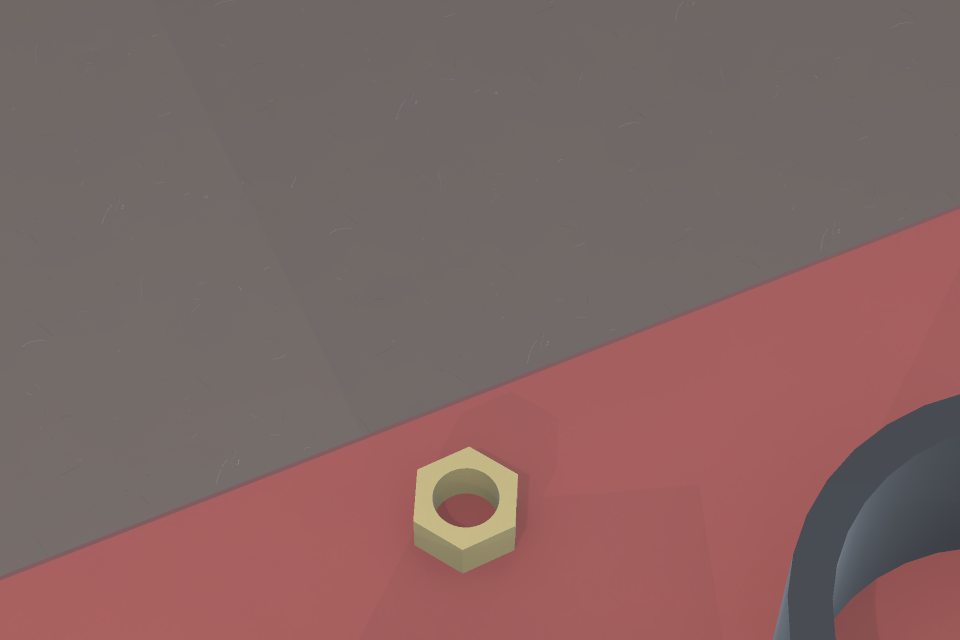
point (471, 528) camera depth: 461 mm
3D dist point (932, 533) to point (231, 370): 1086 mm
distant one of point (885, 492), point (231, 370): Point (231, 370)
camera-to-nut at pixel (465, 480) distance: 473 mm
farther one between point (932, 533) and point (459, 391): Point (459, 391)
